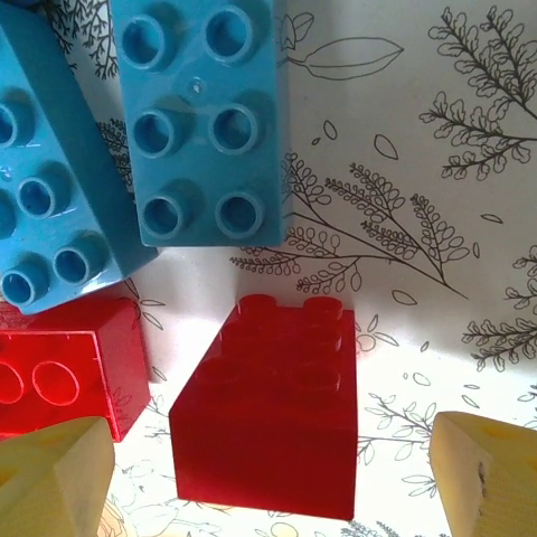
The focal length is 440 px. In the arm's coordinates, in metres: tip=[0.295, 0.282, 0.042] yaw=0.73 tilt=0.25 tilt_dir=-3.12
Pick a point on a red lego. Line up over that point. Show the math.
Red lego: at (267, 420)
Spot straight below the gripper: (271, 434)
Offset right in the picture ~ 0.003 m
Offset up in the picture ~ 0.016 m
Picture right, in the arm's axes = (cos(yaw), sin(yaw)) = (cos(0.73), sin(0.73)) = (0.745, 0.667)
Picture up, in the arm's axes = (-sin(yaw), cos(yaw)) = (-0.667, 0.745)
Move = offset right * picture right + offset up * picture up = 0.003 * (0.745, 0.667) + 0.016 * (-0.667, 0.745) = (-0.008, 0.014) m
Target = tip + move = (0.295, 0.282) + (-0.008, 0.014) = (0.287, 0.296) m
Length of the move = sqrt((-0.008)**2 + 0.014**2) = 0.016 m
Lined up already (within 0.02 m)? 0.016 < 0.02, so yes
